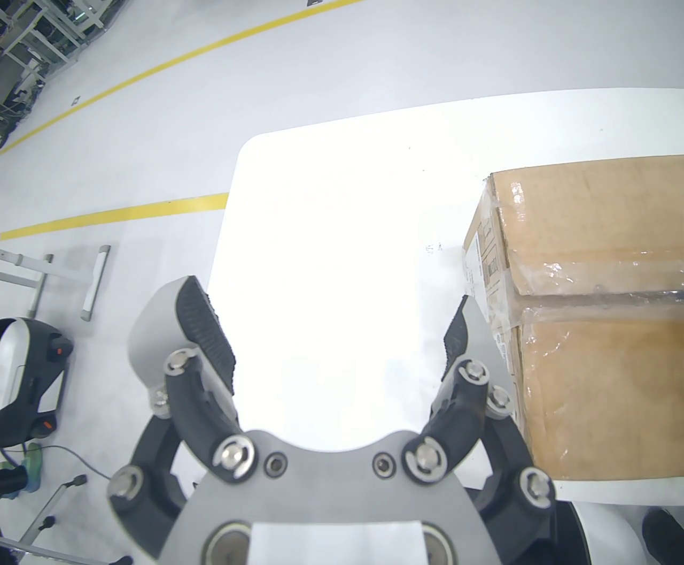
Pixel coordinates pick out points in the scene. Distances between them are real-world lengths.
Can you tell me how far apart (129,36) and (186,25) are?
1025 millimetres

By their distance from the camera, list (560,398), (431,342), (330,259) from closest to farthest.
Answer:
(560,398)
(431,342)
(330,259)

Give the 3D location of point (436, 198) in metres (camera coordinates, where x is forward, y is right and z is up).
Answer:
(0.405, 0.166, 0.139)

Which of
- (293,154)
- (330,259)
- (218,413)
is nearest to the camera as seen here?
(218,413)

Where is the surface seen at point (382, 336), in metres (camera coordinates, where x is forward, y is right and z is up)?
(0.377, 0.073, -0.076)

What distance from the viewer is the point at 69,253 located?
5.516 ft

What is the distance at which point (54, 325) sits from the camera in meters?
1.54

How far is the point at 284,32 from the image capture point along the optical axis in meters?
1.60

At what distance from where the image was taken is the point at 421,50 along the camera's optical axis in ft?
4.10

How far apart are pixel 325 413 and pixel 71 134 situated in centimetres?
344.3

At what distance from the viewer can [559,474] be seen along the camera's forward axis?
159 millimetres

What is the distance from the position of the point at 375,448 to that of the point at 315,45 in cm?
207.2

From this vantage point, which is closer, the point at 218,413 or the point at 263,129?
the point at 218,413

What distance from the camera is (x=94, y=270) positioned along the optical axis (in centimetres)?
151.5

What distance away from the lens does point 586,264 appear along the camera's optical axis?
18.2 centimetres

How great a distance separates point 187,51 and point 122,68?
3.028 ft

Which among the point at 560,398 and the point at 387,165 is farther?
the point at 387,165

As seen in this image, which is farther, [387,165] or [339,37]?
[339,37]

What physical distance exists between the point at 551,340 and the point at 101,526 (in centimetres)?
194.4

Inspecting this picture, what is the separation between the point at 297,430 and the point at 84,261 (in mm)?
2053

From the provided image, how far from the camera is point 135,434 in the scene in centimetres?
116.5

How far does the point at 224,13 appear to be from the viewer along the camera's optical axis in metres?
1.91

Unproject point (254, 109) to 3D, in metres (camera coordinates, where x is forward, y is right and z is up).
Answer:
(1.486, -0.469, 1.049)
